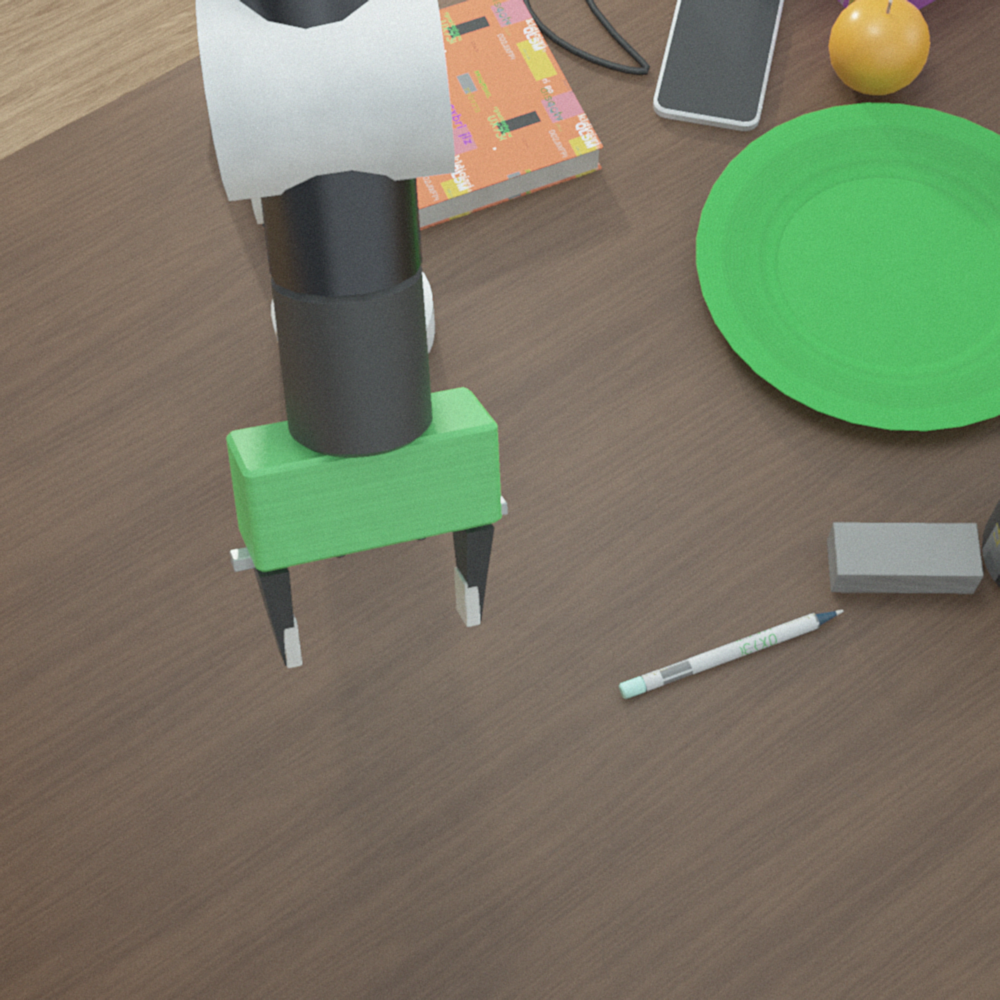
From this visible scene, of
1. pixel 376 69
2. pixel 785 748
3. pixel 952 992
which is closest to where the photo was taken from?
pixel 376 69

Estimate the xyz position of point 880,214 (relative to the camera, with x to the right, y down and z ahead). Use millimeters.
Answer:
(245, -184, 1079)

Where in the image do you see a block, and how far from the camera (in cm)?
(904, 557), 94.5 cm

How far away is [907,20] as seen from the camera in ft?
3.55

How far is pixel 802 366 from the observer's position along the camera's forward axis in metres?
1.02

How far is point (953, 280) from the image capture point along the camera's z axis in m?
1.05

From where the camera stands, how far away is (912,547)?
0.95 metres

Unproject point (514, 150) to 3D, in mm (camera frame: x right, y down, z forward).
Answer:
(9, -226, 1083)

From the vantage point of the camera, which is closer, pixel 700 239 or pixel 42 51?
pixel 700 239

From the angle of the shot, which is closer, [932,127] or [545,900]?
[545,900]

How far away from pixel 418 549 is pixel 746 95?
39.4 cm

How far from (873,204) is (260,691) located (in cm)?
50.1

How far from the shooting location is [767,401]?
1021 millimetres

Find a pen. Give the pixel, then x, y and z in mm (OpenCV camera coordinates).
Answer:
[724, 653], at (126, 86, 937)

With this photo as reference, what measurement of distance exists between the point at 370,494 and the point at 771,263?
1.587 feet

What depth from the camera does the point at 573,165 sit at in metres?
1.09

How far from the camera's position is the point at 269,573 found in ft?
2.20

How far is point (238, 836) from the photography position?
902mm

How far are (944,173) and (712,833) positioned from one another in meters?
0.47
